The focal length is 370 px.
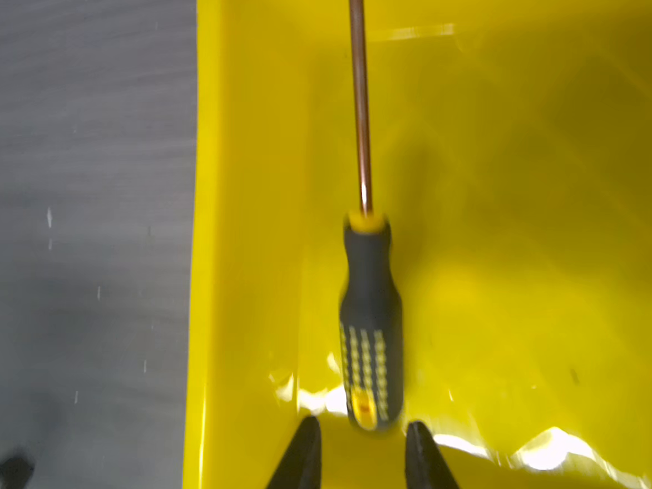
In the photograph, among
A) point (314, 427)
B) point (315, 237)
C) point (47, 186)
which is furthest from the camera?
point (47, 186)

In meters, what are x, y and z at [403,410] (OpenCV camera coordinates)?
(0.039, 0.076, 0.185)

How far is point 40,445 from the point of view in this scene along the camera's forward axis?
0.319 meters

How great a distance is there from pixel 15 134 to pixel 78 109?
0.072m

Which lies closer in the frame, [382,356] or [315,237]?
[382,356]

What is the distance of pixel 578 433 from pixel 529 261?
71 mm

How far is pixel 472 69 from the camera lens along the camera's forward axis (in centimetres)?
15.8

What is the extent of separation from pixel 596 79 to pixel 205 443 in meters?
0.201

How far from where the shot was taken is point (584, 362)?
0.147 metres

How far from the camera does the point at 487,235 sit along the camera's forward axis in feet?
0.528

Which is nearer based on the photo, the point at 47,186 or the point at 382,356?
the point at 382,356

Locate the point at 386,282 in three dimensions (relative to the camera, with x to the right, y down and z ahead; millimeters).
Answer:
(25, 14, 149)

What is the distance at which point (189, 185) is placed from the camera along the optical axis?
0.238m

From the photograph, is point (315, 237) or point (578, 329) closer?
point (578, 329)

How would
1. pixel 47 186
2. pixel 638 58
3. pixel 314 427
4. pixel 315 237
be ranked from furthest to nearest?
pixel 47 186, pixel 315 237, pixel 638 58, pixel 314 427

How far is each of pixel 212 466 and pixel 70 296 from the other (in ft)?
0.667

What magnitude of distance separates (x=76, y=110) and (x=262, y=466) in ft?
0.828

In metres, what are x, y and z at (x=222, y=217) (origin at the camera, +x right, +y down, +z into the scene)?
(-0.035, -0.010, 0.138)

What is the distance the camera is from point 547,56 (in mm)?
144

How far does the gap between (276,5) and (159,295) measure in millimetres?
180

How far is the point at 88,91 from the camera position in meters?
0.273

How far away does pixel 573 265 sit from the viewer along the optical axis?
0.146 metres

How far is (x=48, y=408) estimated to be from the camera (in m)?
0.312
